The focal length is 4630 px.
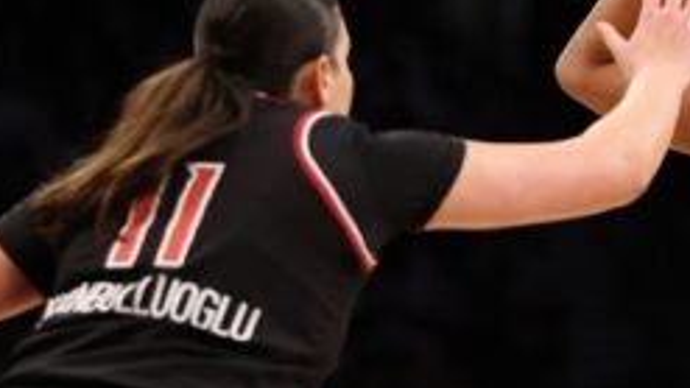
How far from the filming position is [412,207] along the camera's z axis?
731cm

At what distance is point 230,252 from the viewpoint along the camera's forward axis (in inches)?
281

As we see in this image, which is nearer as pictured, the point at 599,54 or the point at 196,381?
the point at 196,381

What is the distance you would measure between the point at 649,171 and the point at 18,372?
114 centimetres

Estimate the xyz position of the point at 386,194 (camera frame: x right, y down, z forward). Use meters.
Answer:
(0.07, 0.00, 7.27)

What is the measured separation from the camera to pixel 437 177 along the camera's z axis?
7.32m

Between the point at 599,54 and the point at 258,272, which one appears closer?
the point at 258,272

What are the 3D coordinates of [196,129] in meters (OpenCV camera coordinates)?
(-0.23, -0.10, 7.29)

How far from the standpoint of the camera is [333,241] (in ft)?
23.7

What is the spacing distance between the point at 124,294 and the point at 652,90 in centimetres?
117

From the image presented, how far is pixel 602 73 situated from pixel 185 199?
3412mm

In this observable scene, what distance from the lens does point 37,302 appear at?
7690 millimetres

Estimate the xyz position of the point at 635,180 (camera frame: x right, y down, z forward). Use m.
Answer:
(0.47, -0.02, 7.57)

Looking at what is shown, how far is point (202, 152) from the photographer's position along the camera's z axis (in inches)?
286

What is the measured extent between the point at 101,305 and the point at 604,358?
1050 inches

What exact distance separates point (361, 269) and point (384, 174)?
0.16 m

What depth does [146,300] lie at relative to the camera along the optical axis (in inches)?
281

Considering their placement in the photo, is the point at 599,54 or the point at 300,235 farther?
the point at 599,54

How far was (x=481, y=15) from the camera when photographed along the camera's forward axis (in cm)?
3889

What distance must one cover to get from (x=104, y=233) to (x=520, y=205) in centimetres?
67

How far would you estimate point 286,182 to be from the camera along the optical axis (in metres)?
7.22
